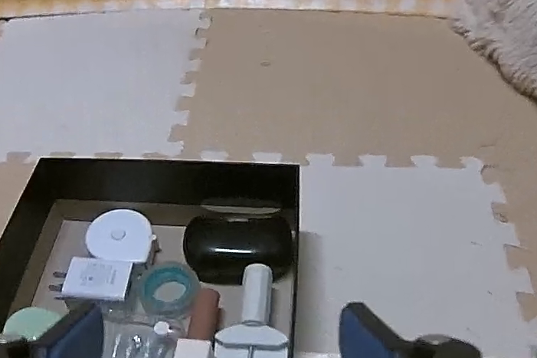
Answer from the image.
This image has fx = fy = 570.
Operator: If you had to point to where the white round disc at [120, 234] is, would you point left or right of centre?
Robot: left
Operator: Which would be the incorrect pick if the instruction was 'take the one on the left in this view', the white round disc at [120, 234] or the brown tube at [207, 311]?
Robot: the brown tube
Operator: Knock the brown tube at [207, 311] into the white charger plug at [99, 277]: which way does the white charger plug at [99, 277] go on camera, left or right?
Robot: left
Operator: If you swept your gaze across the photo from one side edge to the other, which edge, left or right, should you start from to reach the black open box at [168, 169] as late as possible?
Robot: right
